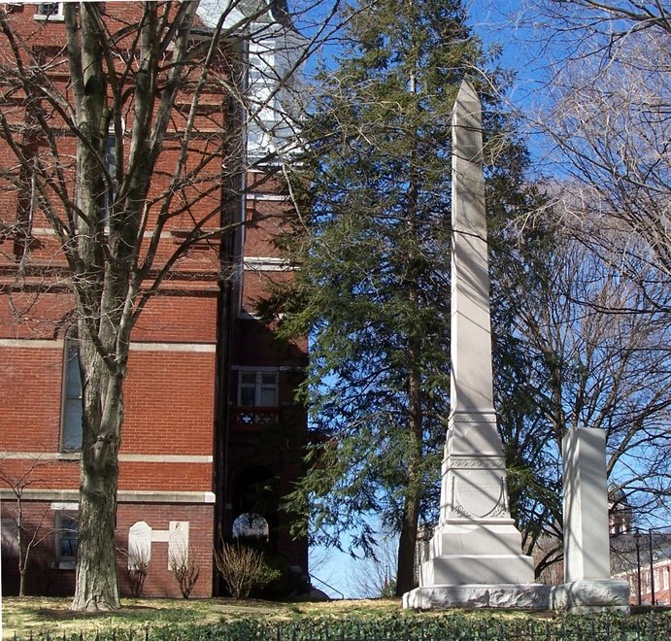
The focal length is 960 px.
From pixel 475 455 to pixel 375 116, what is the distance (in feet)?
18.2

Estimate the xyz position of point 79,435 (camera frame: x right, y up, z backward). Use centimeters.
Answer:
(-571, -256, -2138)

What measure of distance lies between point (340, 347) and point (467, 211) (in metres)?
9.44

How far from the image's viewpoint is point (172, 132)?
61.0 feet

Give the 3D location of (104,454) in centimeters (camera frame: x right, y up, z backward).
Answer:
(-297, -172, -1236)

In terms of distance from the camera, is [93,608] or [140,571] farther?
[140,571]

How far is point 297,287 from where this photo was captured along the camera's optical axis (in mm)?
24922

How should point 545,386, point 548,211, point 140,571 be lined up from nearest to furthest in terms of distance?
1. point 548,211
2. point 140,571
3. point 545,386

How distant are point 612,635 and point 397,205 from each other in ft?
54.5

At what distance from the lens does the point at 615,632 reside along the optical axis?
7.89m

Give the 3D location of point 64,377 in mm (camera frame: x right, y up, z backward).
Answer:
(-6000, -1258, -21266)

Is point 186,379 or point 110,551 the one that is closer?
point 110,551

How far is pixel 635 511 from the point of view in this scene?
24078mm

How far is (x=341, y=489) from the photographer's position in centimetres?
2230

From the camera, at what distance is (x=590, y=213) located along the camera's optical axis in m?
10.3

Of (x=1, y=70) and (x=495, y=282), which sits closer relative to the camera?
(x=1, y=70)

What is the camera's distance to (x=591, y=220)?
1052 cm

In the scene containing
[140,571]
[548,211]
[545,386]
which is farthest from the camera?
[545,386]

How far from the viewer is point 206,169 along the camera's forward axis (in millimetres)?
22734

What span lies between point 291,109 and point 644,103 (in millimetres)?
6203

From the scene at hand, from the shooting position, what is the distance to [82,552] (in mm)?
12000

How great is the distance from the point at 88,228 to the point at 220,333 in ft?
41.8

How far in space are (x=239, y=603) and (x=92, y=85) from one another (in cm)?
783
